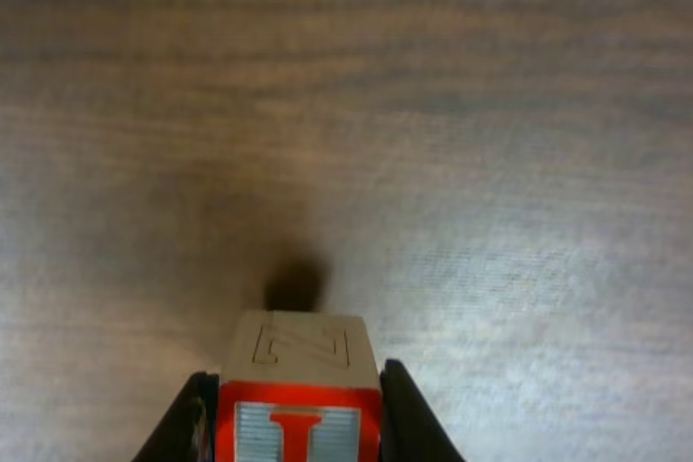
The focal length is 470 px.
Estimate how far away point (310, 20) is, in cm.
9.4
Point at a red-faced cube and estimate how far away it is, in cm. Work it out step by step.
Pixel: (300, 397)
Endpoints: (219, 400), (381, 400)
Apparent span = 381 − 219 = 162 px
True span ≈ 2.8 cm
Depth = focal length × true span / apparent span = 470 × 2.8 / 162 = 8.1 cm
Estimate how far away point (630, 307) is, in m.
0.129
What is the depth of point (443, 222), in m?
0.114
